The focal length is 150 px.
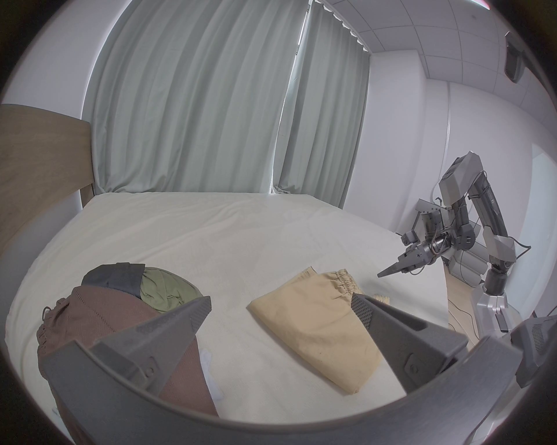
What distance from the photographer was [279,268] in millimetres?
419

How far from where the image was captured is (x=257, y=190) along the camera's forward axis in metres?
1.385

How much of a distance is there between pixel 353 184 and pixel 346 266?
1.981 metres

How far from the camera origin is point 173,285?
241mm

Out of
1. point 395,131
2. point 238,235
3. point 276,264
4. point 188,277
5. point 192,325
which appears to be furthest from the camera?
point 395,131

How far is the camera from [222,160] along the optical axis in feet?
3.569

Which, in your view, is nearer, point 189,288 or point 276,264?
point 189,288

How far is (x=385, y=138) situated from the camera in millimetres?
1613

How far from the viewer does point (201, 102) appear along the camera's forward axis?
0.800 meters

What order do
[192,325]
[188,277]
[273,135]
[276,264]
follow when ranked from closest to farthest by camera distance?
[192,325] < [188,277] < [276,264] < [273,135]

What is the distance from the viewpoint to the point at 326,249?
57.3cm

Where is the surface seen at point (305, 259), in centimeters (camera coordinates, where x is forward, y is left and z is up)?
(48.6, -8.8, -12.1)

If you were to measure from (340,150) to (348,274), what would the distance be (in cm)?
193.0

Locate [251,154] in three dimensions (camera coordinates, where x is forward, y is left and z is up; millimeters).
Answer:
(1202, 229, 581)

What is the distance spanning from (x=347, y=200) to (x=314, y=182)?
76.7cm

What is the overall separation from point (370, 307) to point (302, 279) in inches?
12.43

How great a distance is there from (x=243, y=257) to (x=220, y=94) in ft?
3.777

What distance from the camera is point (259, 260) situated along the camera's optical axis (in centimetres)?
43.6

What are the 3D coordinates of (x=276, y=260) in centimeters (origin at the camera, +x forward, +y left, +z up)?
(45.5, 0.5, -11.4)

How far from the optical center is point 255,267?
0.403 m

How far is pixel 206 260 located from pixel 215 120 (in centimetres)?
103.4

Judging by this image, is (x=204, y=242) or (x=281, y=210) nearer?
(x=204, y=242)

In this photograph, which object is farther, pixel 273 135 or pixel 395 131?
pixel 395 131
